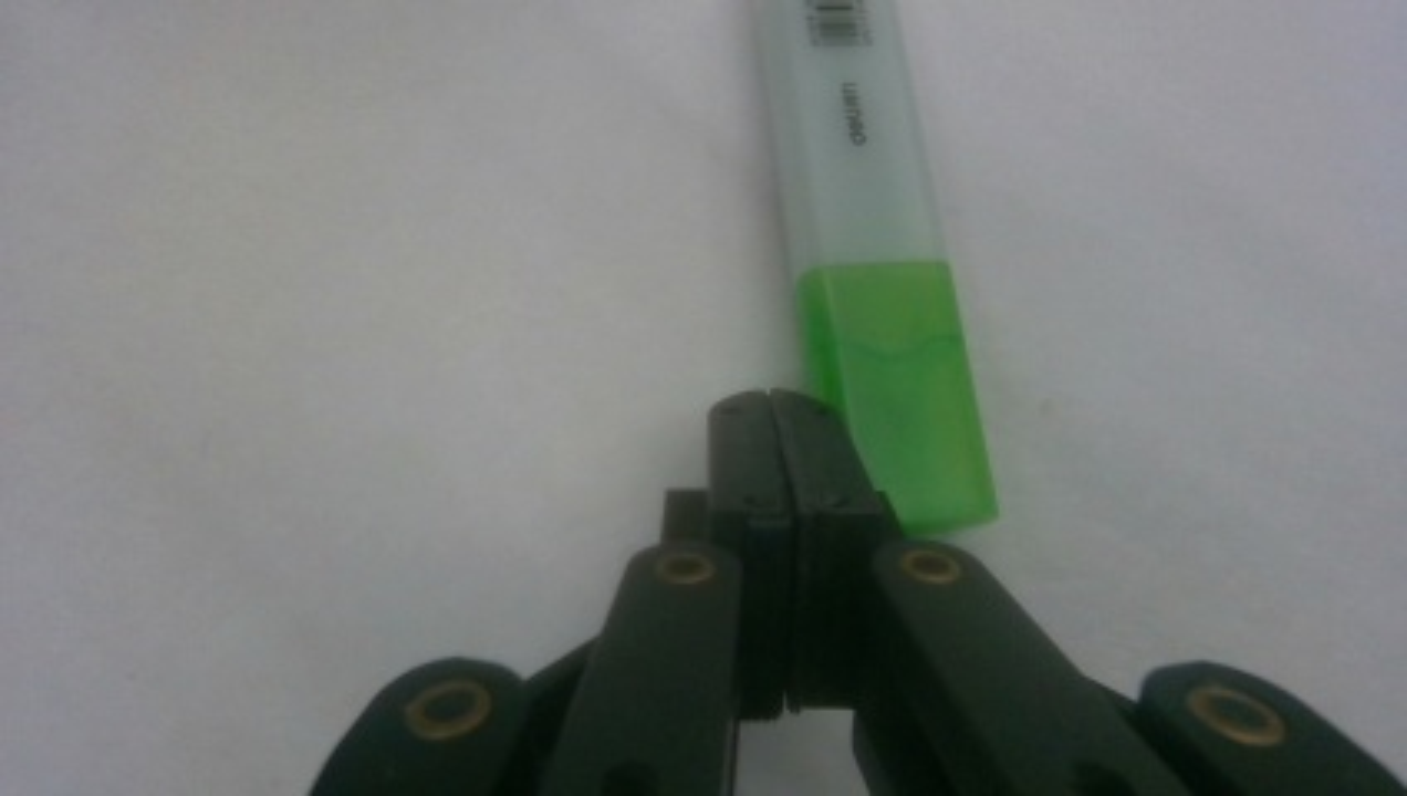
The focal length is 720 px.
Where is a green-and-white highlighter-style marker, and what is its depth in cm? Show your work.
Pixel: (881, 326)
Edge pixels: (796, 276), (939, 248)
Size in the image = √((939 - 796)² + (276 - 248)²) = 146 px
True size ≈ 2.4 cm
Distance from the camera = focal length · true size / size in the image = 720 · 2.4 / 146 = 11.8 cm
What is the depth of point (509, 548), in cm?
11.3
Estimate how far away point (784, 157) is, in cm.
12.4
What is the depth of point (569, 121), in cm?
13.6
